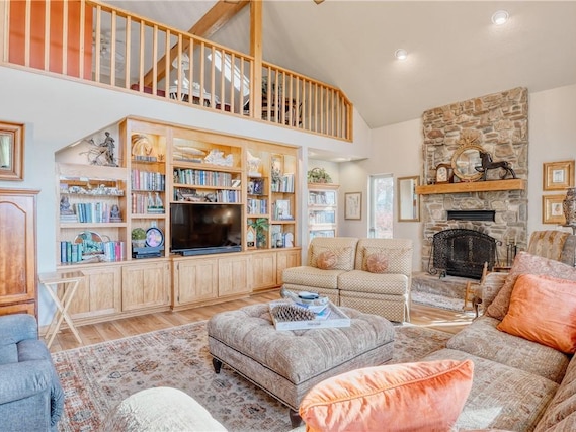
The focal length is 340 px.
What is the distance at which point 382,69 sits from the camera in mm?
5453

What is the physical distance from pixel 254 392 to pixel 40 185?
299 cm

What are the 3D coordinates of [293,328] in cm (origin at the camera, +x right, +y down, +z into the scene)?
(3, 75, 225)

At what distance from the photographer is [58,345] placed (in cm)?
312

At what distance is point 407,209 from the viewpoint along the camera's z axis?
20.4 feet

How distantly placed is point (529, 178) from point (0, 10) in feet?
21.2

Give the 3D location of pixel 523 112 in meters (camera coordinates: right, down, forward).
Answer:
(3.35, -1.46, 4.80)

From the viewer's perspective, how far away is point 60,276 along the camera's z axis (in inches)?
128

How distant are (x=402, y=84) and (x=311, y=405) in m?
5.82

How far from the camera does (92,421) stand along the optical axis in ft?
6.51

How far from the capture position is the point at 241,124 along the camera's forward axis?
4.82 metres

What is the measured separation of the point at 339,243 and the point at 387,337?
83.6 inches

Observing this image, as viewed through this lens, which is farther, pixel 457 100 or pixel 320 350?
pixel 457 100

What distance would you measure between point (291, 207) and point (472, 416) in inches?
181

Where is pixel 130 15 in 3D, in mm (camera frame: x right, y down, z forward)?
(-1780, -2260, 3782)

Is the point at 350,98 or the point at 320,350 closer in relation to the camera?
the point at 320,350

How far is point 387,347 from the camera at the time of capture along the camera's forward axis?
2.46 m

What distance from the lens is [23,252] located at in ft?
9.35

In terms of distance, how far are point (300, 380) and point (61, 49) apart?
421 centimetres

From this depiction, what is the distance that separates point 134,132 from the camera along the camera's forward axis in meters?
4.03

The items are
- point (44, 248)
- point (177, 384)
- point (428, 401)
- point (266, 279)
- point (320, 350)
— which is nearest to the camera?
point (428, 401)

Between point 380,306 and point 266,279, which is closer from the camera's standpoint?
point 380,306

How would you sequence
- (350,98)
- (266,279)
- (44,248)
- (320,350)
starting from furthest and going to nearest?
(350,98)
(266,279)
(44,248)
(320,350)
